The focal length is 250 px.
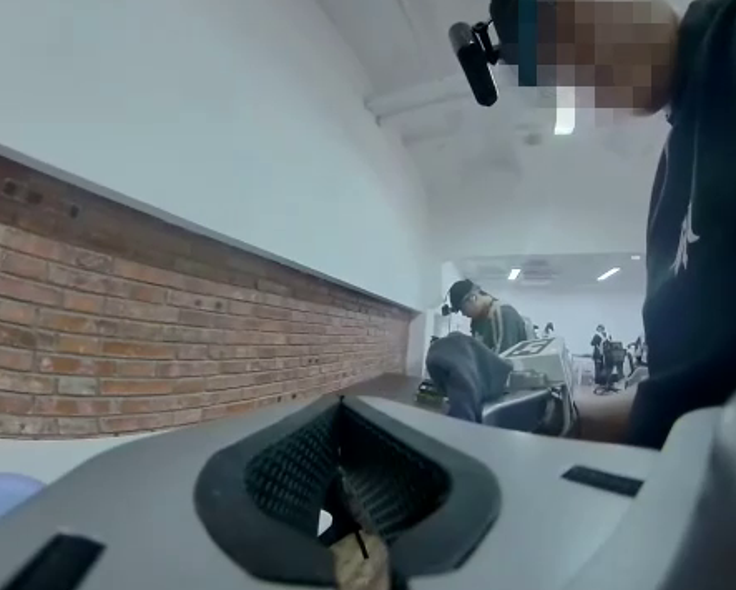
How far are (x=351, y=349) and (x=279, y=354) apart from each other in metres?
0.758

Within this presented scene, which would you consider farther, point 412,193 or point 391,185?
point 412,193

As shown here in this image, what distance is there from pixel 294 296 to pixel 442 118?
2.251 m

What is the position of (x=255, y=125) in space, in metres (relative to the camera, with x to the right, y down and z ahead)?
(-0.416, -0.643, 0.764)

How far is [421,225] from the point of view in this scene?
9.946 feet

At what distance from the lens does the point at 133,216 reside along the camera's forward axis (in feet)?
1.747

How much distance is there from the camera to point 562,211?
8.372ft

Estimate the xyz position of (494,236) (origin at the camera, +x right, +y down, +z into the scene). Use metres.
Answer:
(1.568, -0.696, 2.913)

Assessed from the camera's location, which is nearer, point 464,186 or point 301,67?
point 301,67

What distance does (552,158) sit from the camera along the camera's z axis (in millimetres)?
2442

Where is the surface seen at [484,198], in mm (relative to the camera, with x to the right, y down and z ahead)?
(1492, -1194, 2927)

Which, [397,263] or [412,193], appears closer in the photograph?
[397,263]

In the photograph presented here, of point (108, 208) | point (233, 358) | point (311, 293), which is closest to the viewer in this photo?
point (108, 208)

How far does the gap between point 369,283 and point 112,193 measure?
1.499 metres

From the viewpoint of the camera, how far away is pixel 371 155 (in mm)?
1717

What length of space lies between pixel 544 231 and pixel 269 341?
3.157 m

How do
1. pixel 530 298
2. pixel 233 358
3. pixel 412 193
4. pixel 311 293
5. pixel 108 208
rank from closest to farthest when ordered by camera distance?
pixel 108 208 < pixel 233 358 < pixel 311 293 < pixel 412 193 < pixel 530 298

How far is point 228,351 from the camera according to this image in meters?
0.883

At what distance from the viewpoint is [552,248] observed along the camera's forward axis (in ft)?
8.619

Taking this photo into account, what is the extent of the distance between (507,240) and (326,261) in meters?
2.542

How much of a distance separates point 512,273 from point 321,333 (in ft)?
11.009

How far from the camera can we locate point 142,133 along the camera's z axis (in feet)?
1.370

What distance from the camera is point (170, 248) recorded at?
656 millimetres
